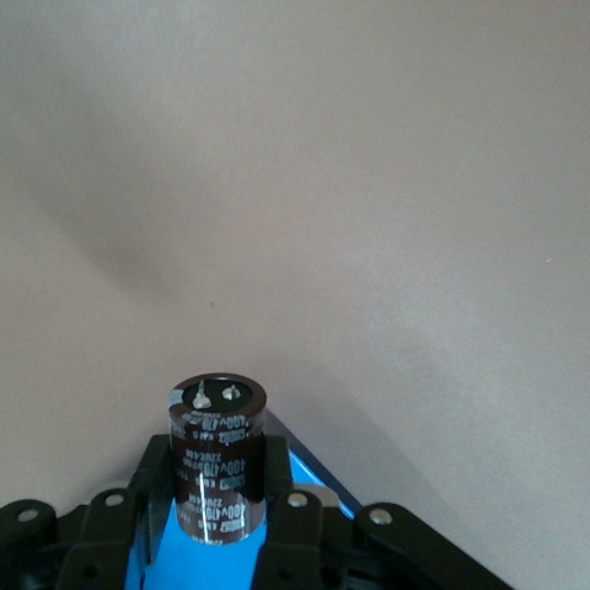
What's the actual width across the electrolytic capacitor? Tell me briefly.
Side to side, the width of the electrolytic capacitor is about 2.7 cm.
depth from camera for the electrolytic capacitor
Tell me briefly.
The electrolytic capacitor is at a depth of 13.4 cm.
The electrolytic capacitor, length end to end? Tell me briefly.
At full length, the electrolytic capacitor measures close to 5.1 cm.
